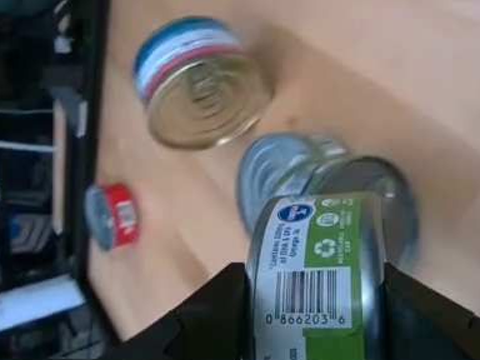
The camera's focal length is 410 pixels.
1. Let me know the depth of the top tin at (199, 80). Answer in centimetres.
25.3cm.
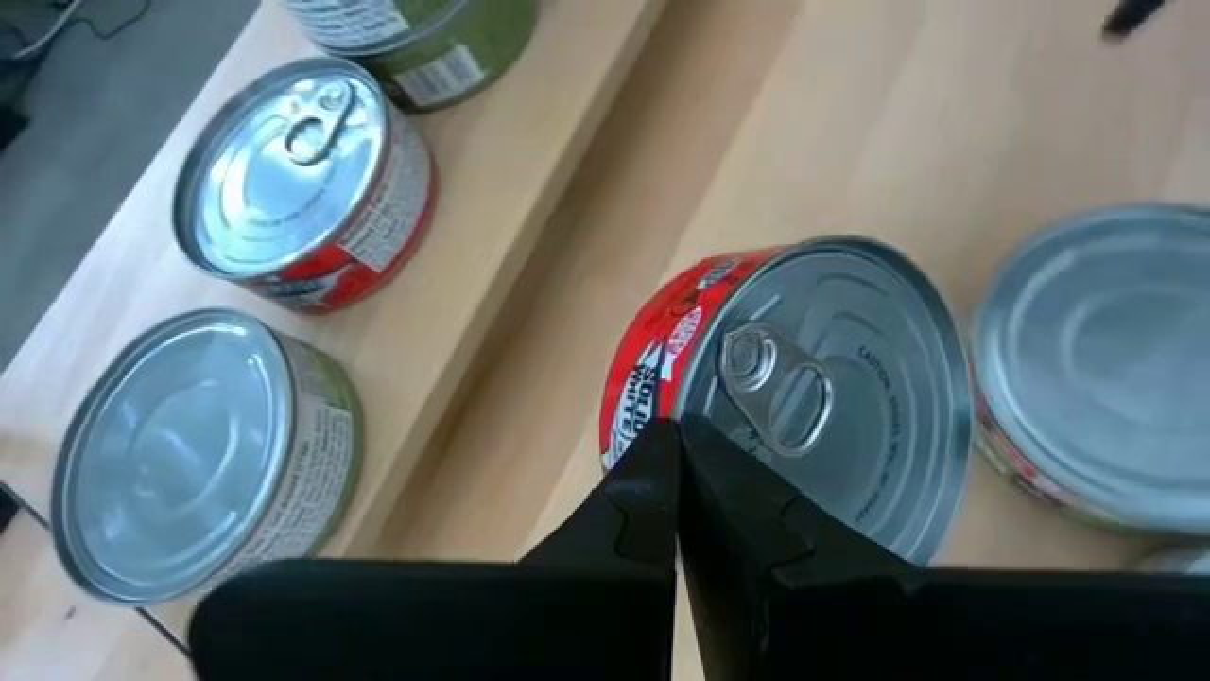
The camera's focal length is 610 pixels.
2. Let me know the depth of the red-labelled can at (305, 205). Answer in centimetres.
19.5cm.
